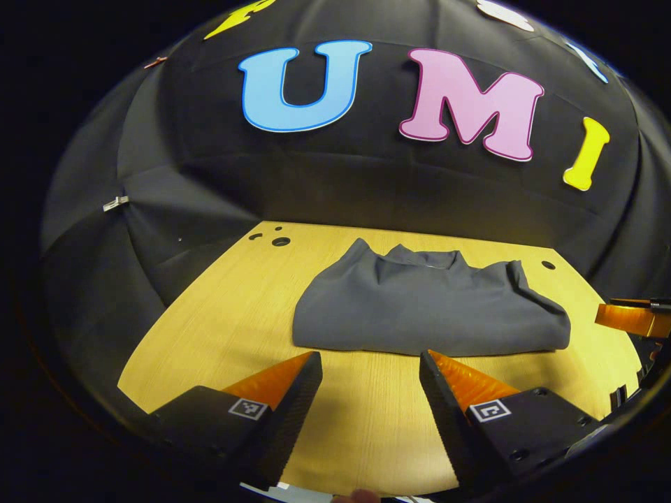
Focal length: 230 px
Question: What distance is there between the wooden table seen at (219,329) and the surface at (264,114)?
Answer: 50.2cm

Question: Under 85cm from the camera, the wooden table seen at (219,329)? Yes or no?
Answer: yes

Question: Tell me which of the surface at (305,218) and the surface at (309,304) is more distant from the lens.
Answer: the surface at (305,218)

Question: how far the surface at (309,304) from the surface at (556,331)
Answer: 46.3cm

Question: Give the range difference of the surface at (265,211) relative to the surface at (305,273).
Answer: 15.0cm

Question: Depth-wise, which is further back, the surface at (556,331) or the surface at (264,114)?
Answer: the surface at (264,114)

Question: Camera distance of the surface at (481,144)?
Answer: 36.6cm

